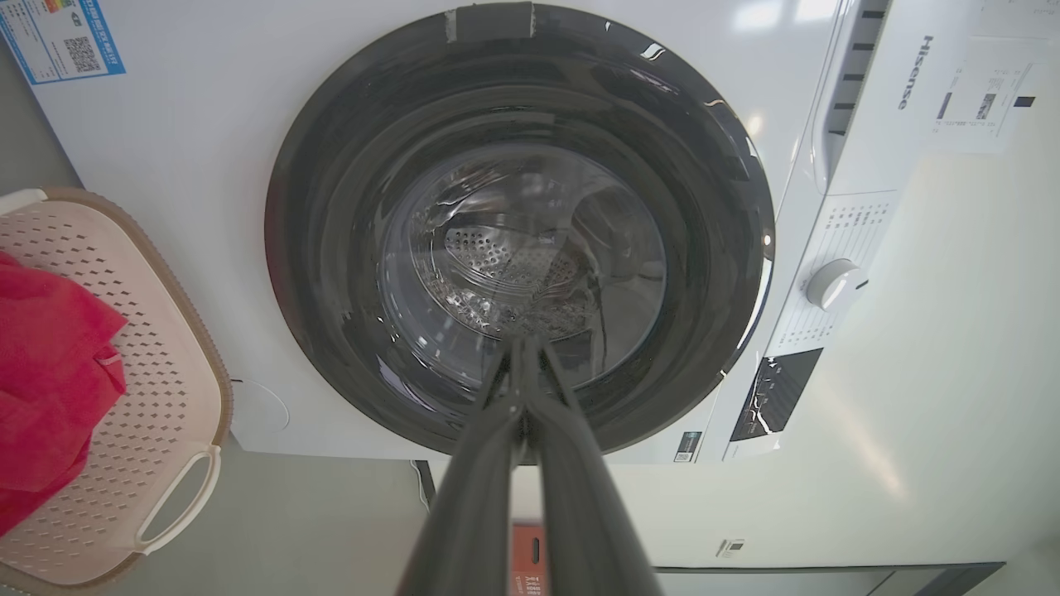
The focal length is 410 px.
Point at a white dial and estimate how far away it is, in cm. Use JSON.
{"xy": [837, 282], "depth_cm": 43.4}
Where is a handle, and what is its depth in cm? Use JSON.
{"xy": [145, 547], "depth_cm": 35.2}
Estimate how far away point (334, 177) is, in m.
0.369
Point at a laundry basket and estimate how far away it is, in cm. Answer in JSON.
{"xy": [167, 357], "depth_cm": 43.6}
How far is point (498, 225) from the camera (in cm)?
44.7
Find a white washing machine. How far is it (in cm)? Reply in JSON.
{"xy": [425, 176], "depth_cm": 39.8}
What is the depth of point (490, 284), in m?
0.488
